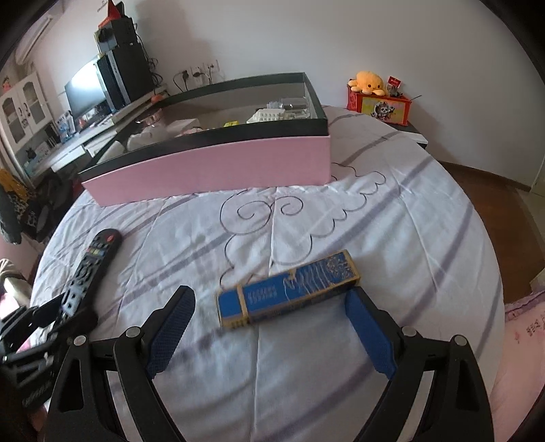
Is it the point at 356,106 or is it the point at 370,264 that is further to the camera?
the point at 356,106

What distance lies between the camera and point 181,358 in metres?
0.092

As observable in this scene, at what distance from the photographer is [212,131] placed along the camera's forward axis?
0.141m

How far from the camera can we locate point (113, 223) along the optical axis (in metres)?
0.177

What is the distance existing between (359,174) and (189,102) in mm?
321

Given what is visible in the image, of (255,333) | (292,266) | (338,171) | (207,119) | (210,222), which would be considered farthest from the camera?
(207,119)

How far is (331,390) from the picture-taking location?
0.073 metres

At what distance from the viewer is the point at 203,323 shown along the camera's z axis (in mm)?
106

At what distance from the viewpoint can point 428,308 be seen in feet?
0.295

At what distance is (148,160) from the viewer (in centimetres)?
15.8

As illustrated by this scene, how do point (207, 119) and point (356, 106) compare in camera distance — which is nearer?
point (207, 119)

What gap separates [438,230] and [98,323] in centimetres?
27.0

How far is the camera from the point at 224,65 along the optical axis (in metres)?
0.931

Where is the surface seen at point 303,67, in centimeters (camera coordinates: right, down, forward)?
(17.1, -85.2, 92.4)

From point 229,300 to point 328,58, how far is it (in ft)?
4.098

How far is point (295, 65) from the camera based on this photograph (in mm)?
919

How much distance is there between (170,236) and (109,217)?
0.354ft

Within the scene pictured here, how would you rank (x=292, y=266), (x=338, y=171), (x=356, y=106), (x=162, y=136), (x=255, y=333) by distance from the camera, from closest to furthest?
1. (x=255, y=333)
2. (x=292, y=266)
3. (x=338, y=171)
4. (x=162, y=136)
5. (x=356, y=106)

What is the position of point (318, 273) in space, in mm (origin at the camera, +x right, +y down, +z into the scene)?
(24, 27, 106)

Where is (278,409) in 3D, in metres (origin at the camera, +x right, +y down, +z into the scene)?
(0.003, 0.089, 0.070)

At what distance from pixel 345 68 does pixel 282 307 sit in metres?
1.264

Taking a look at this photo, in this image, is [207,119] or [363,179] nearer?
[363,179]

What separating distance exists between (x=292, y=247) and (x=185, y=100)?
34.5cm
